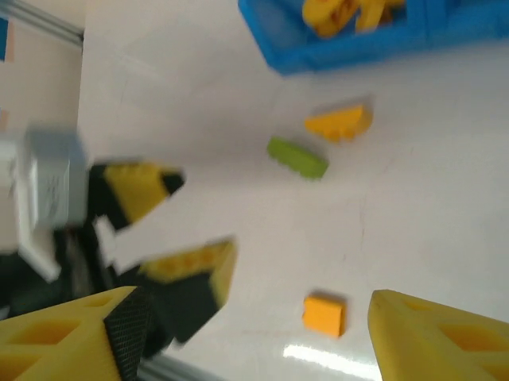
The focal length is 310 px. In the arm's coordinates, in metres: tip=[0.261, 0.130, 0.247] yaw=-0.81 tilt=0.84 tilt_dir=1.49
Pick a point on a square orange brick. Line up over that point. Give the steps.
Square orange brick: at (324, 313)
Going straight down, the gripper lands at: (411, 253)
Error right in the picture: about -0.079 m
Error up in the picture: about -0.063 m
Picture right, in the arm's axes = (cos(yaw), sin(yaw)) = (cos(-0.81), sin(-0.81)) = (0.689, -0.724)
Picture up, in the arm's axes = (-sin(yaw), cos(yaw)) = (0.724, 0.689)
Move = error right * picture right + error up * picture up = -0.079 * (0.689, -0.724) + (-0.063) * (0.724, 0.689) = (-0.100, 0.014) m
New position = tip + move = (0.261, 0.130) + (-0.100, 0.014) = (0.161, 0.144) m
Length of the move = sqrt((-0.100)^2 + 0.014^2) = 0.101 m
Lined up before moving (within 0.02 m)? 0.101 >= 0.02, so no
